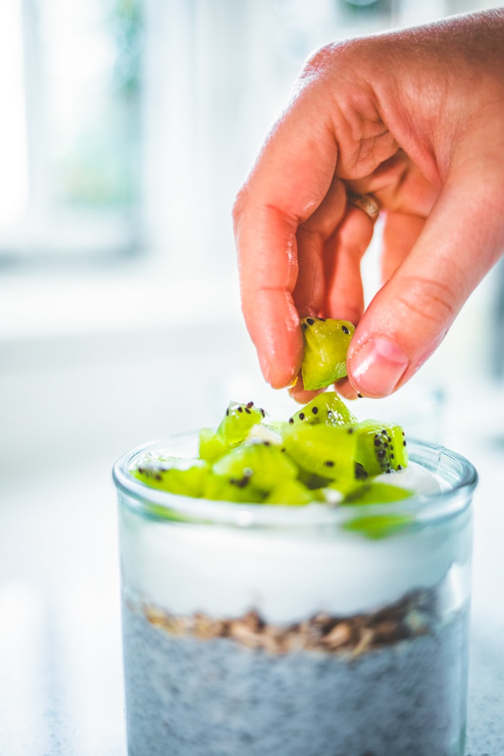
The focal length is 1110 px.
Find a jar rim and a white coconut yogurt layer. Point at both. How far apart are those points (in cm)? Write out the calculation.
Jar rim: pixel (309, 514), depth ≈ 23.7 cm
White coconut yogurt layer: pixel (286, 566), depth ≈ 24.3 cm
Offset in the image plane ≈ 1.3 cm
Depth offset = 24.3 - 23.7 = 0.6 cm
Distance = √(offset in the image plane² + depth offset²) = √(1.3² + 0.6²) = 1.4 cm
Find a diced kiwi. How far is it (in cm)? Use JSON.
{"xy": [256, 465], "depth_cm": 25.8}
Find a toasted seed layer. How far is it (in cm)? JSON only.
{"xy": [311, 629], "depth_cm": 24.6}
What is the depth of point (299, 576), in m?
0.24
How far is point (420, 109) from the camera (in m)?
0.35
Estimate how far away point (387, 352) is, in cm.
32.3
